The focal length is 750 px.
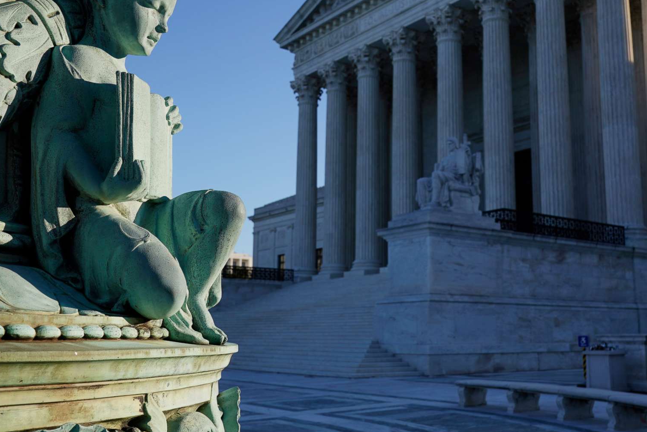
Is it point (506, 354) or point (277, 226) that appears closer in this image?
point (506, 354)

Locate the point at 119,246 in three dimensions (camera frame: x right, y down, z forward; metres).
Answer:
(-0.72, 0.11, 2.76)

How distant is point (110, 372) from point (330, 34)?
38.9 metres

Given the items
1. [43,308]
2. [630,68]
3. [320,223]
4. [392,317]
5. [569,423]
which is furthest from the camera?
[320,223]

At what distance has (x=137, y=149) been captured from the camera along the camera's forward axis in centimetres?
284

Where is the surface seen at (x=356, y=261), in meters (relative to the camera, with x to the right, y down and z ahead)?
(1.56, 2.08, 34.46)

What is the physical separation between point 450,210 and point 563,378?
5.91m

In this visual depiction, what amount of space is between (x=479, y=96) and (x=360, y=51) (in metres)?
6.79

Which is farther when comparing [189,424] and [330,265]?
[330,265]

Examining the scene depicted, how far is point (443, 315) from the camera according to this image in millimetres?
20420

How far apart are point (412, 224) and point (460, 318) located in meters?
2.95

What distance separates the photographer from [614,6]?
1014 inches

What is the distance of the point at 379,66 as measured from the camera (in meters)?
38.4

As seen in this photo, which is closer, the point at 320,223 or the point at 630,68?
the point at 630,68

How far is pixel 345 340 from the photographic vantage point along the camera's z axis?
22.2 meters

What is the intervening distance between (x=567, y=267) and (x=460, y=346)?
537 centimetres

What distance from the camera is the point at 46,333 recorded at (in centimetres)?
236

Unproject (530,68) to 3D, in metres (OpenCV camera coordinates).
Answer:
(9.29, -6.64, 32.95)

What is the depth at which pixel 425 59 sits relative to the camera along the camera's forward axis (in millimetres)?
38938

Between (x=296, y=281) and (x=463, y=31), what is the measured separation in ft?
49.1

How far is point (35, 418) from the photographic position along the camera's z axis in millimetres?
2106

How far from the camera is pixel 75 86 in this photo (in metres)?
2.92

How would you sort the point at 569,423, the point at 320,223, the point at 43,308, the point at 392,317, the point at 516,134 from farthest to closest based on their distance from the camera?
the point at 320,223
the point at 516,134
the point at 392,317
the point at 569,423
the point at 43,308
